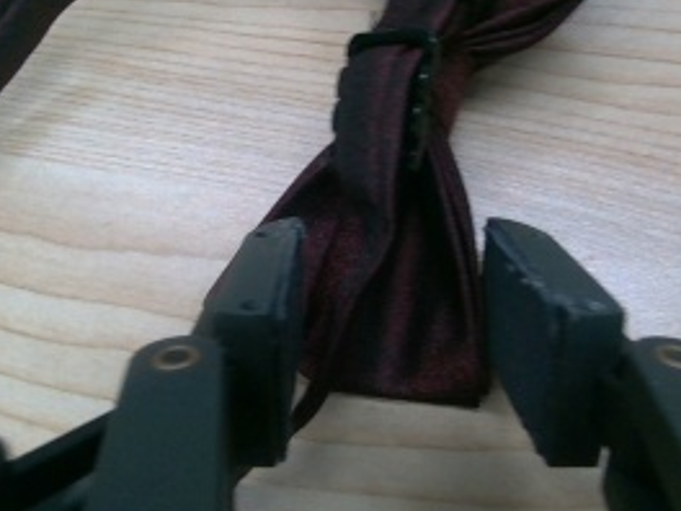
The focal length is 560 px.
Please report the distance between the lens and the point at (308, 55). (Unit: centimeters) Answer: 13.0
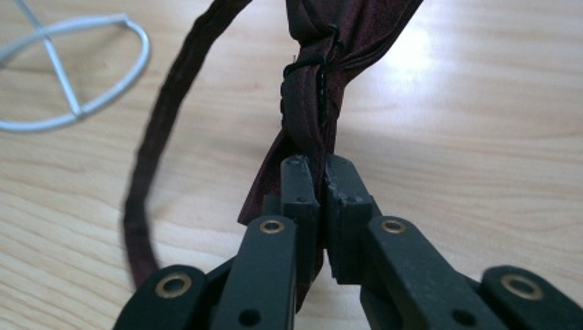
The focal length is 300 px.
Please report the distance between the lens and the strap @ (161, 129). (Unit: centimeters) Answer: 20.2
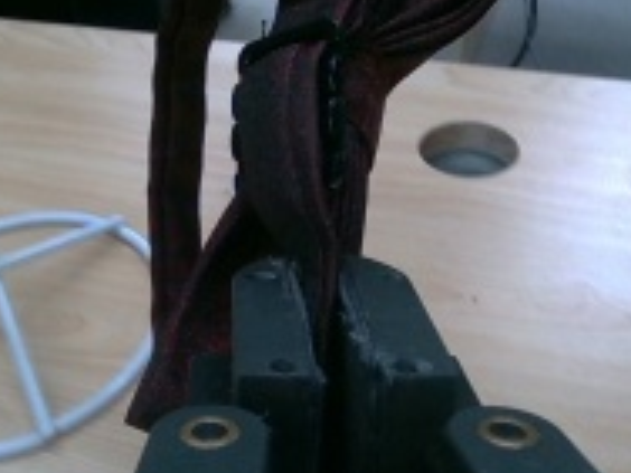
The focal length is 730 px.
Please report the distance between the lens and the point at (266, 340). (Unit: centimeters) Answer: 8.3
